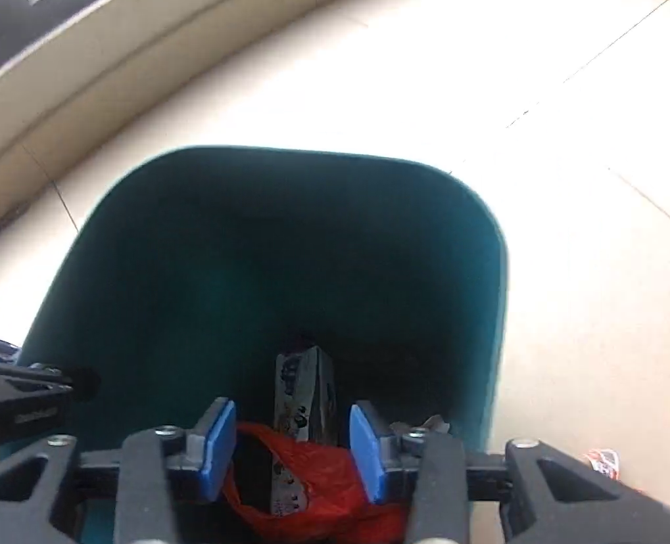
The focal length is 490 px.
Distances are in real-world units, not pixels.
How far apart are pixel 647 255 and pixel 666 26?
0.625m

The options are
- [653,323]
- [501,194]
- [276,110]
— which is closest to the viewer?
[653,323]

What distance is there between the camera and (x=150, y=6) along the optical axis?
2.105 feet

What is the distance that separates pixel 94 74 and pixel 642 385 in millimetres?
839

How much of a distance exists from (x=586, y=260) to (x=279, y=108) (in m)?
0.467

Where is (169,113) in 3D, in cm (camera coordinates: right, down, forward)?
(-26.1, -25.9, 72.0)

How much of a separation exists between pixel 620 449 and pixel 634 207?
29.9 cm

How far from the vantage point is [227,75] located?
2.464 feet

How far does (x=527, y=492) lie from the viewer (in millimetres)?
71

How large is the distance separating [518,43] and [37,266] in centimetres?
83.0

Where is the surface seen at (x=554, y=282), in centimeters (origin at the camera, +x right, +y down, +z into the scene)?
(23.9, 0.8, 48.9)

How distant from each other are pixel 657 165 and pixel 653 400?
334mm

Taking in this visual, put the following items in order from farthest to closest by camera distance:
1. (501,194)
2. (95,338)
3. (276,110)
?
1. (276,110)
2. (501,194)
3. (95,338)

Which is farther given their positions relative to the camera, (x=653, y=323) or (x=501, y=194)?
(x=501, y=194)

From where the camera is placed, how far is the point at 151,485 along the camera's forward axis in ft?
0.235

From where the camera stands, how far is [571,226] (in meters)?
0.521

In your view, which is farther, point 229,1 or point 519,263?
point 229,1

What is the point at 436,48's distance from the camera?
719mm

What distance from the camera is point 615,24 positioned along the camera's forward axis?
730 mm

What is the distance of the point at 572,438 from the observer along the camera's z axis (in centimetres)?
40.4

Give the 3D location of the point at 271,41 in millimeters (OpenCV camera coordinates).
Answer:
(-106, -412, 789)

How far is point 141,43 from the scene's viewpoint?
67.2 cm

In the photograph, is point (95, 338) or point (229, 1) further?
point (229, 1)
